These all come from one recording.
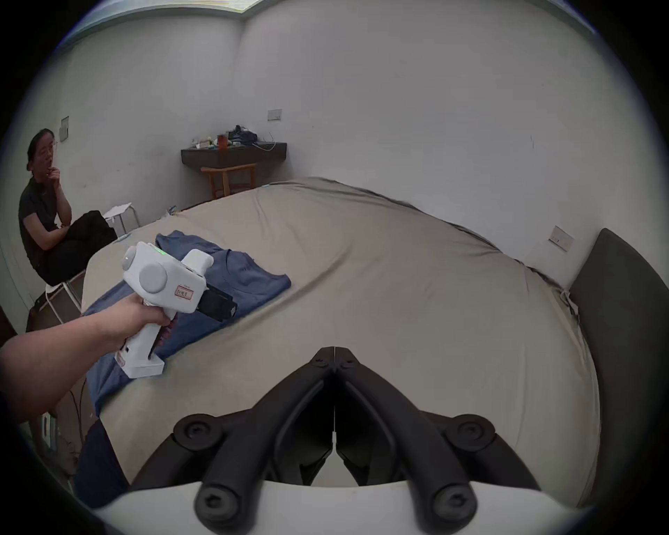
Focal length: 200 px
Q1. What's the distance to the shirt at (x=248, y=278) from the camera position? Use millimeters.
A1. 441

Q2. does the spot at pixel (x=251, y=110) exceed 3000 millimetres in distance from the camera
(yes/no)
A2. No.

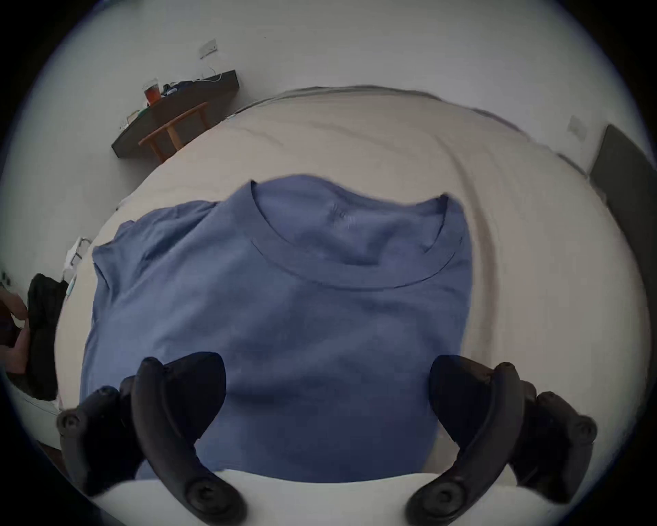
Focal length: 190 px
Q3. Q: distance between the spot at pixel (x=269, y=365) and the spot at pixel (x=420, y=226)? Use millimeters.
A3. 146

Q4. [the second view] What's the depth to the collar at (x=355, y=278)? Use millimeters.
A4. 118

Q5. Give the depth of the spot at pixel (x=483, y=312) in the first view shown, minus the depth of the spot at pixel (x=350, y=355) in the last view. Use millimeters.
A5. 363

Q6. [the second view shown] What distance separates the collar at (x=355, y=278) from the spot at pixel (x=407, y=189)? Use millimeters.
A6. 123

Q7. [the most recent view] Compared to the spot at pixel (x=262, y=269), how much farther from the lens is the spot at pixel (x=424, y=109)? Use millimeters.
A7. 273

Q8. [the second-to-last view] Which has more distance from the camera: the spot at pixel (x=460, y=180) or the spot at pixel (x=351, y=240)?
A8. spot at pixel (x=460, y=180)

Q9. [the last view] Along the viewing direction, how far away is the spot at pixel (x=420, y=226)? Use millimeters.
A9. 144

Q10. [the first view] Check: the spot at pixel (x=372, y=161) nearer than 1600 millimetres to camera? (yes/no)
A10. Yes.

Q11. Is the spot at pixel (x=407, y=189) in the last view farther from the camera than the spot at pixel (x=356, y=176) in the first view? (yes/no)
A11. No.

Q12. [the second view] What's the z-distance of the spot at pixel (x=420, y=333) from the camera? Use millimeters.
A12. 97

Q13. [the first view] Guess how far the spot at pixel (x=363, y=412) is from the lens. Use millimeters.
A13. 64

